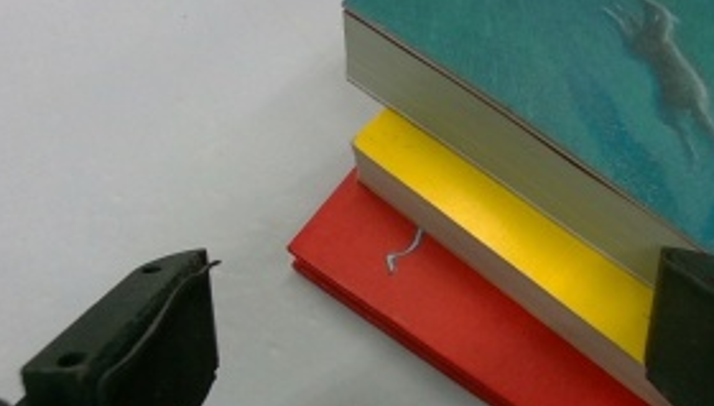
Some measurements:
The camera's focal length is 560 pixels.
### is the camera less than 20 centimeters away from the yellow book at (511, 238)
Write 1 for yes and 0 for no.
1

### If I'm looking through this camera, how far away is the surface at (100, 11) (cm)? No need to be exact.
21 centimeters

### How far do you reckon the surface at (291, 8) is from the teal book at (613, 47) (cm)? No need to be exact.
12 centimeters

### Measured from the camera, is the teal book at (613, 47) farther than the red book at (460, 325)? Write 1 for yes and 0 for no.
0

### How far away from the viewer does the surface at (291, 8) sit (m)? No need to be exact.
0.19 meters

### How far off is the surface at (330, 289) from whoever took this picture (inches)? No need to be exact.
5 inches

